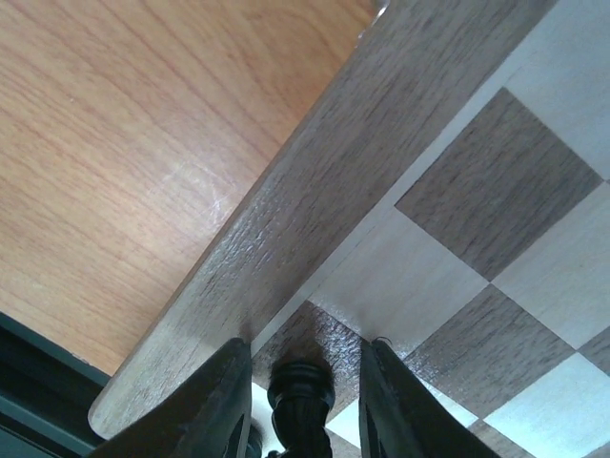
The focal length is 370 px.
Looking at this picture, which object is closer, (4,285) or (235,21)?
(235,21)

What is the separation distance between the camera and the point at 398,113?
0.073 metres

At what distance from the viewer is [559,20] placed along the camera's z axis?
0.066 metres

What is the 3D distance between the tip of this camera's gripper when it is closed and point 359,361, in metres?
0.013

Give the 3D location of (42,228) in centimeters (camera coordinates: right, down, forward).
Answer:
(-8.3, 0.0, 11.7)

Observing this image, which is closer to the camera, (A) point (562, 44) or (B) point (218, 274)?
(A) point (562, 44)

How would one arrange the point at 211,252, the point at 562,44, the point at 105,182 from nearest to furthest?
the point at 562,44 → the point at 211,252 → the point at 105,182

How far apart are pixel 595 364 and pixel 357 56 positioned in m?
0.093

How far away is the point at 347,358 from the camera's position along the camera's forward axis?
97 millimetres

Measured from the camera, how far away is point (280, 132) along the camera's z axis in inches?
3.96

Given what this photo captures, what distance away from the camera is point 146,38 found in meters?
0.094

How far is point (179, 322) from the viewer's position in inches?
3.80

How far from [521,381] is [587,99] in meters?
0.068

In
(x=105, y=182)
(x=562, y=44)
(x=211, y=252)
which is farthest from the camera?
(x=105, y=182)

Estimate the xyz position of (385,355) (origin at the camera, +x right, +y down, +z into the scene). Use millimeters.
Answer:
(17, 28, 81)

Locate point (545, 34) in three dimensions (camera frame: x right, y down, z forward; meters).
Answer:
(0.043, -0.035, 0.066)

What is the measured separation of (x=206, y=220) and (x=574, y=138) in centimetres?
9.3

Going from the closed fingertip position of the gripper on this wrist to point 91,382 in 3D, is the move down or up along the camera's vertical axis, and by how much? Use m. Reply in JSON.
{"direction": "down", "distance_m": 0.037}

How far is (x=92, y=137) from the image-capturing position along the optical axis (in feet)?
0.344

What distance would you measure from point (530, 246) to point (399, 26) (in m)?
0.054

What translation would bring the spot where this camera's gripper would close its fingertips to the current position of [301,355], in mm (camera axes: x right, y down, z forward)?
(-2, -1, 2)

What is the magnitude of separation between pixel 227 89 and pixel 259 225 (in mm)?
39

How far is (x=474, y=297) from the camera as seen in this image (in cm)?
8.7

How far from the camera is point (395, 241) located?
8.4 centimetres

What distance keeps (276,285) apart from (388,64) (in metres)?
0.054

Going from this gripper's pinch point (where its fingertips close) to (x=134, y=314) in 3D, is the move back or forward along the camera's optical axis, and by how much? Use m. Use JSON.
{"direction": "forward", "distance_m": 0.032}

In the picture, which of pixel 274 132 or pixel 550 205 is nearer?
pixel 550 205
